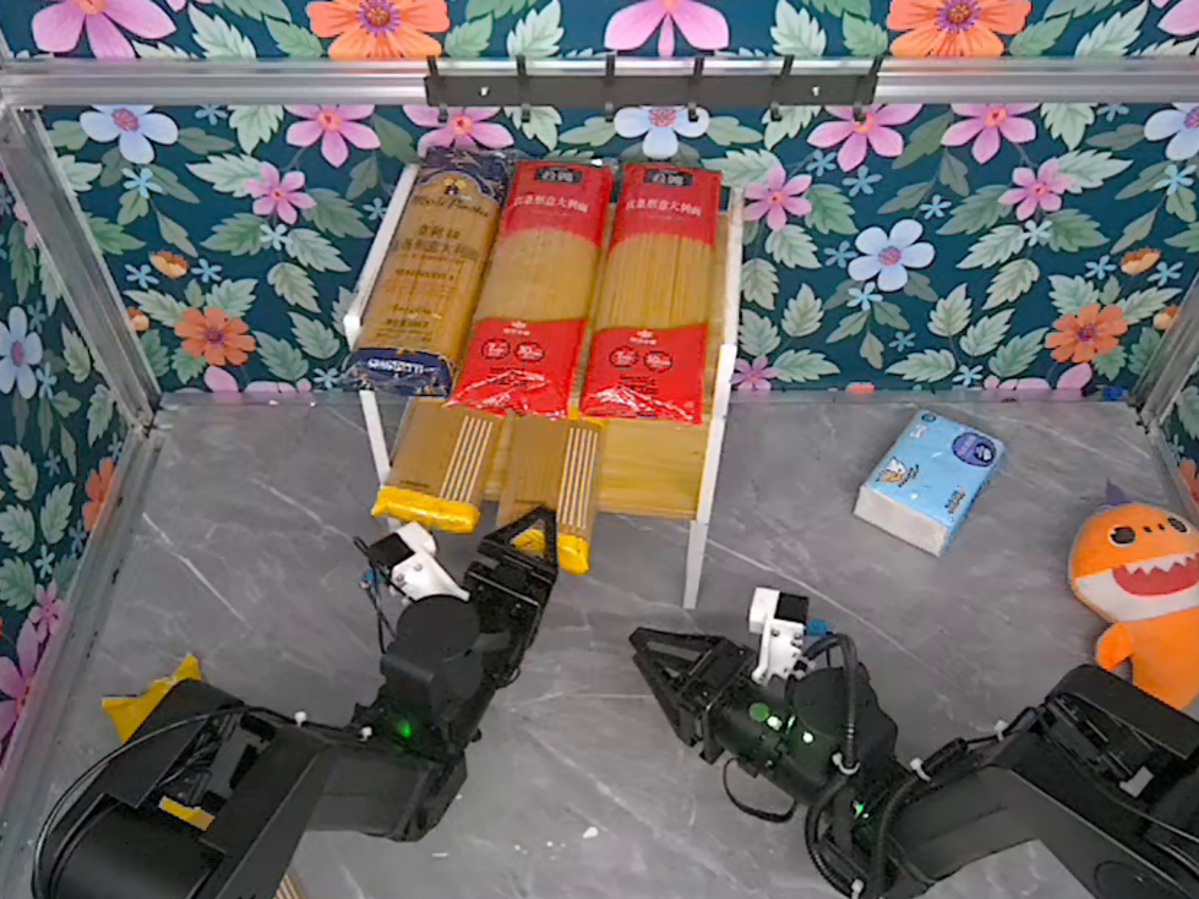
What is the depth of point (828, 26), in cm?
92.9
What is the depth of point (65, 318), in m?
1.132
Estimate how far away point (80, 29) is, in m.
0.925
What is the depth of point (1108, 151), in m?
1.025
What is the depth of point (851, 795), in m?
0.733
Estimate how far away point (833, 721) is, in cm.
71.2
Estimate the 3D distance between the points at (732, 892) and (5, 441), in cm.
79.3
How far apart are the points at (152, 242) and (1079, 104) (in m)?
0.928
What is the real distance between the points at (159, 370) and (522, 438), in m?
0.544
